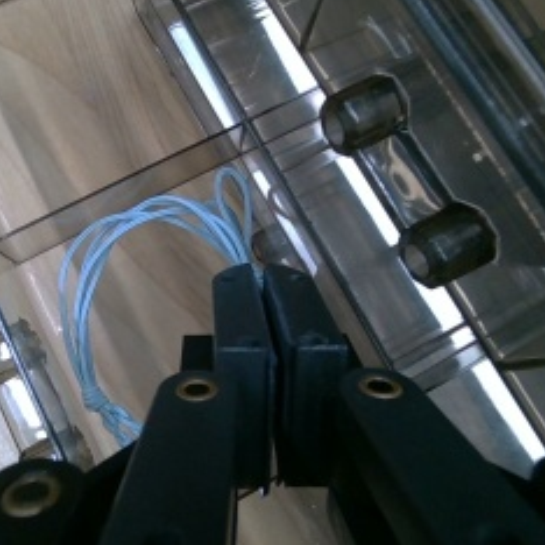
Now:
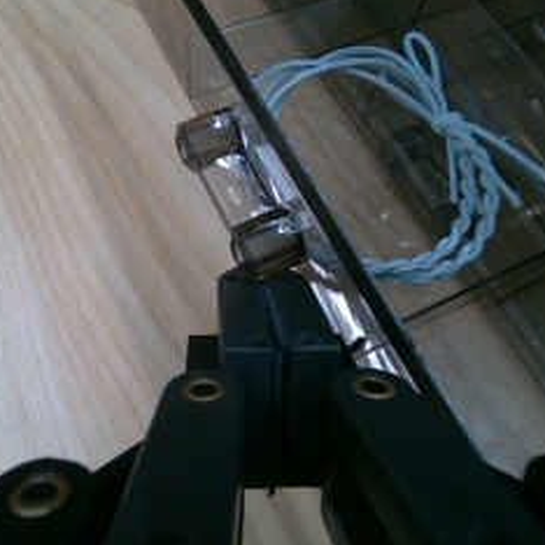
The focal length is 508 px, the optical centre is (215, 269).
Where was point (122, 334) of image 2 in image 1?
[6, 424]
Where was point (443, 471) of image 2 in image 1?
on the gripper
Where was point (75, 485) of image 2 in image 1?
on the gripper
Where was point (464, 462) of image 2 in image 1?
on the gripper
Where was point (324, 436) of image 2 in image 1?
on the gripper
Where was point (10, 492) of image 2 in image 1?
on the gripper
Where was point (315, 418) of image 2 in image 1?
on the gripper
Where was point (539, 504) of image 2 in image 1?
on the gripper
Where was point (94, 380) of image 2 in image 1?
out of view
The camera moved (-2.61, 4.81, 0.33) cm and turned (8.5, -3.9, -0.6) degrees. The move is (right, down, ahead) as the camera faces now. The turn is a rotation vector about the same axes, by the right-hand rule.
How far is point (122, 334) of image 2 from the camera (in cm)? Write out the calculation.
Match in image 1: (6, 424)
Lens distortion: small
With the camera's turn undone = (6, 424) rotated by (-8.5, 3.9, 0.6) degrees = (33, 503)
Parallax in y = 503 - 334 = 169 px
Pixels from centre = 503 - 269 = 234 px
Depth = (focal length × move down - pixels from centre × move ahead) / parallax = (508 × 4.81 - 234 × 0.33) / 169 = (2443.48 - 77.22) / 169 = 2366.26 / 169 = 14.0 cm
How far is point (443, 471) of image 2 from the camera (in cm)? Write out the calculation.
Match in image 1: it moves with the camera, so can't triangulate
Depth ≈ 5.4 cm
